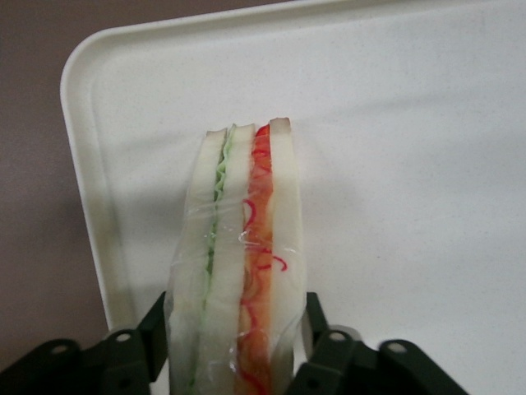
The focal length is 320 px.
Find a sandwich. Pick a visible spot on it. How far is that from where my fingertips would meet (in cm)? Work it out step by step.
Where the fingertips would meet: pixel (241, 304), depth: about 16.3 cm
Sandwich: pixel (237, 279), depth: about 11.9 cm
Ahead = object depth - fingertip depth = 11.9 - 16.3 = -4.4 cm
Right of the fingertips: about 0.2 cm
Down from the fingertips: about -2.3 cm
Straight-line distance = sqrt(ahead^2 + right^2 + down^2) = sqrt((-4.4)^2 + 0.2^2 + (-2.3)^2) = 5.0 cm
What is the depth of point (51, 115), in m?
0.18
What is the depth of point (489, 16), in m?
0.17
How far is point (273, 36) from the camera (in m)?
0.17
